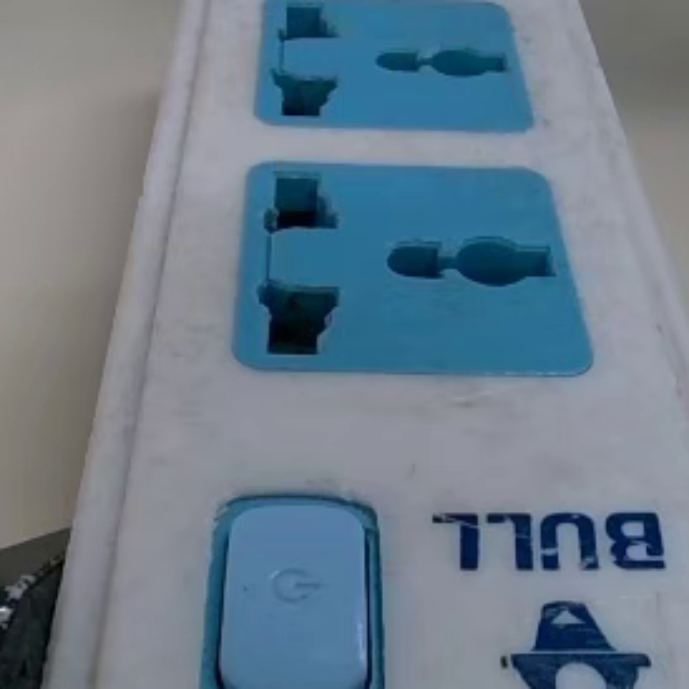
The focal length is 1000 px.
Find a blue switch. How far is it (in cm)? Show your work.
Pixel: (295, 602)
Endpoints: (222, 607), (370, 607)
Apparent size = 370 - 222 = 148 px
Physical size ≈ 1.1 cm
Depth = focal length * physical size / apparent size = 1000 * 1.1 / 148 = 7.4 cm
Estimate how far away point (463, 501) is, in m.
0.08
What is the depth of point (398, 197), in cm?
10.3
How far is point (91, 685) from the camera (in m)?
0.07
